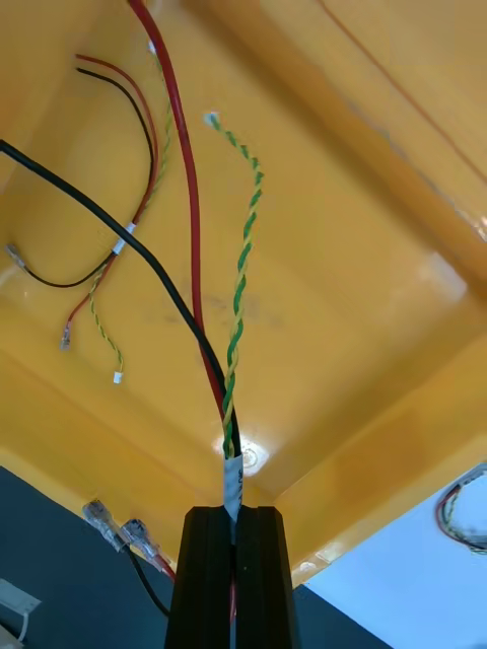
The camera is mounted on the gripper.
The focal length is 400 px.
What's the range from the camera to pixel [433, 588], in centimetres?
36.2 centimetres
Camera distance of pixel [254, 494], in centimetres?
33.3 centimetres
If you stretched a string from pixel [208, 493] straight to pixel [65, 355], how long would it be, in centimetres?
16.3 centimetres
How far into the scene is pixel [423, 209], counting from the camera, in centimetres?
21.8 centimetres
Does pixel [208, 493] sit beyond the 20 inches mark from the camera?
no
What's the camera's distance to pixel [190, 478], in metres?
0.332 metres
